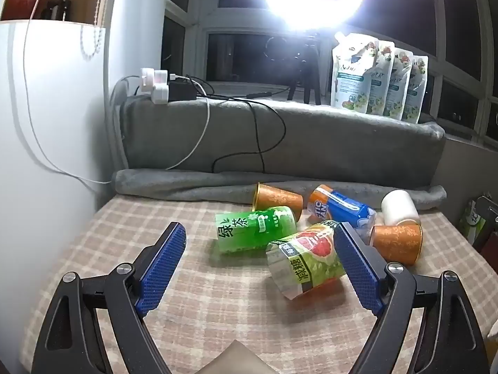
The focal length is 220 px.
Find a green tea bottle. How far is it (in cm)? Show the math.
Position in the image: (249, 229)
Endpoints: (217, 234), (295, 224)
Apparent size = √((295 - 217)² + (234 - 224)²) = 79 px
Physical size ≈ 11.3 cm
Distance from the camera = focal length × physical size / apparent size = 220 × 11.3 / 79 = 31.5 cm
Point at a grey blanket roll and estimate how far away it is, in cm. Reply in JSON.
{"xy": [154, 183], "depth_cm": 41.0}
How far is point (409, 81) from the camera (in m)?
0.500
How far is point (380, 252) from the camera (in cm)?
28.0
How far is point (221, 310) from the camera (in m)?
0.215
